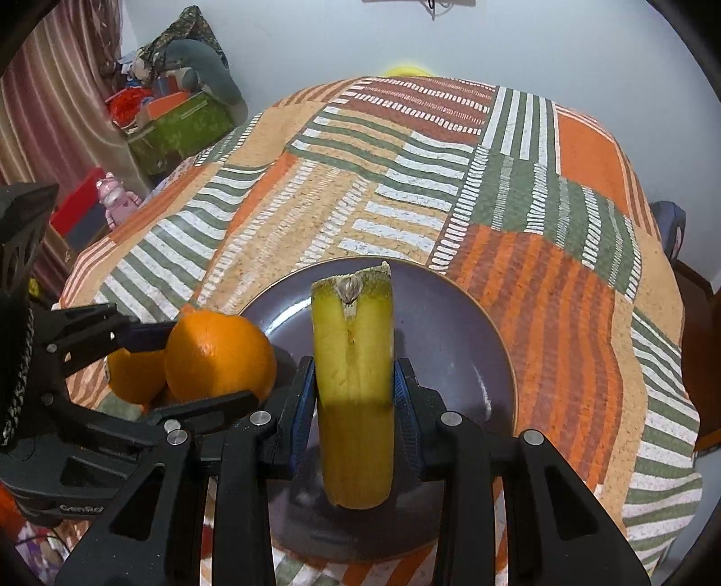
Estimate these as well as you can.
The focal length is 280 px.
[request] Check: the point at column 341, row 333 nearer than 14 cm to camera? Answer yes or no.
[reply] yes
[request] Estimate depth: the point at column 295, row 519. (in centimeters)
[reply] 11.8 cm, roughly.
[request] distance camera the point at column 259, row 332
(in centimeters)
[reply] It's roughly 14.3 cm from the lens.
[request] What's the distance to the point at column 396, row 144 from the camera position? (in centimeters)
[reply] Approximately 27.8 cm.
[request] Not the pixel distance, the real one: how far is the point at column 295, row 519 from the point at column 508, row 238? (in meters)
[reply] Around 0.252 m, point to point.
